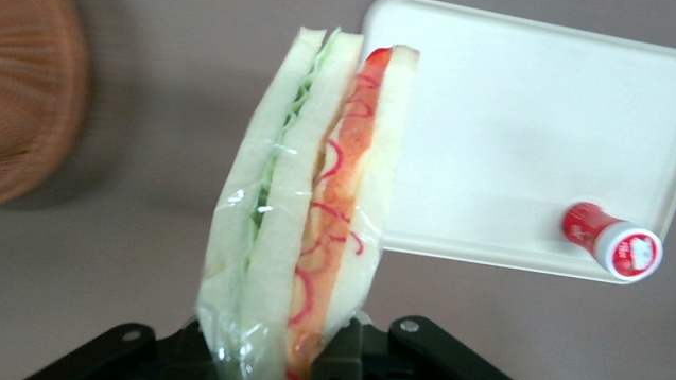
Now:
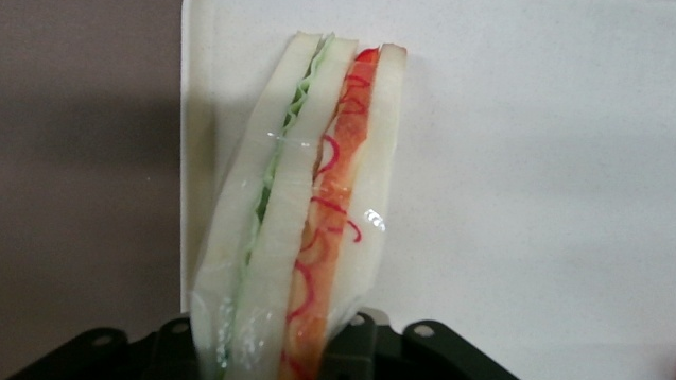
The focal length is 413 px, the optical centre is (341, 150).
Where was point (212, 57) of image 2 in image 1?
[375, 45]
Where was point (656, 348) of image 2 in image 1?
[554, 207]
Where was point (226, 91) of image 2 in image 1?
hidden
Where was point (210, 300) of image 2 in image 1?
moved
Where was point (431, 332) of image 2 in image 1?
on the gripper
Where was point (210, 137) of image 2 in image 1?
hidden
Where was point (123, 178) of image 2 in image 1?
hidden
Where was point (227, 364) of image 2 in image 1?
on the gripper
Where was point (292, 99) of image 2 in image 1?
moved
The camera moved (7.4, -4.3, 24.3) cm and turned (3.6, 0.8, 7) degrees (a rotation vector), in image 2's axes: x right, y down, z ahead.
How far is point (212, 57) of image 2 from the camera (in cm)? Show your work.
Match in image 1: (375, 45)
Lens distortion: small
Without the rotation = (375, 45) rotated by (-3.6, -0.8, -7) degrees = (357, 69)
Parallax in x = 357 - 212 = 145 px
Pixels from centre = 357 - 341 = 16 px
Depth = (focal length · move right - pixels from centre · move ahead) / parallax = (413 · 7.4 - 16 · 24.3) / 145 = (3056.2 - 388.8) / 145 = 2667.4 / 145 = 18.4 cm
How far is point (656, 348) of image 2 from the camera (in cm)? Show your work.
Match in image 1: (554, 207)
Lens distortion: small
Without the rotation = (554, 207) rotated by (-3.6, -0.8, -7) degrees = (556, 207)
Parallax in y = 207 - 348 = -141 px
Pixels from centre = 207 - 150 = 57 px
Depth = (focal length · move down - pixels from centre · move ahead) / parallax = (413 · (-4.3) - 57 · 24.3) / (-141) = (-1775.9 - 1385.1) / (-141) = -3161 / (-141) = 22.4 cm
